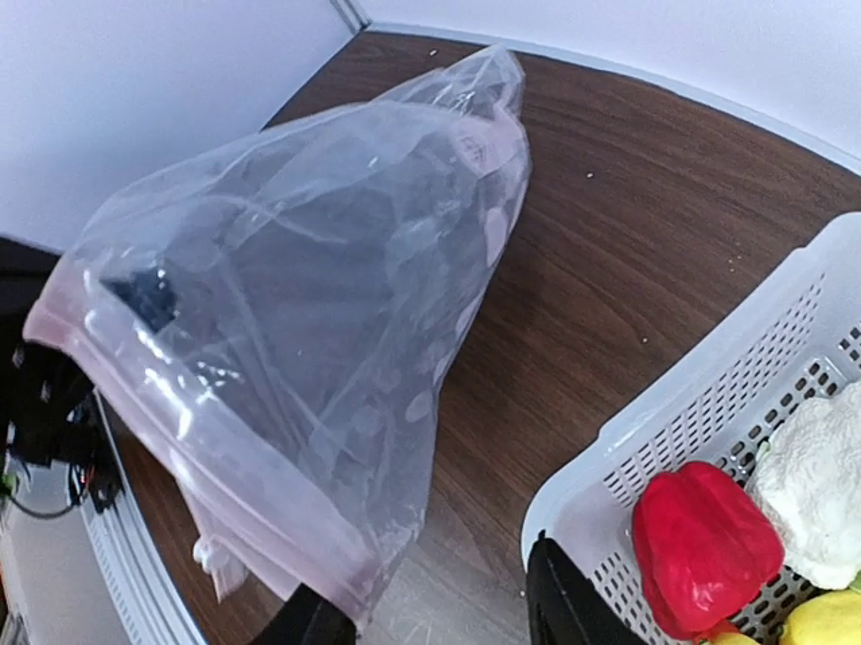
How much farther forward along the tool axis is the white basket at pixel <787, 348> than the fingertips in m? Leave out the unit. 0.126
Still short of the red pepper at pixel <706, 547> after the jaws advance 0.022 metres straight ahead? Yes
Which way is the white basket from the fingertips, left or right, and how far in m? 0.203 right
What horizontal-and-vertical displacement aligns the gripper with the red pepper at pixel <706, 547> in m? 0.125 right, 0.080 down
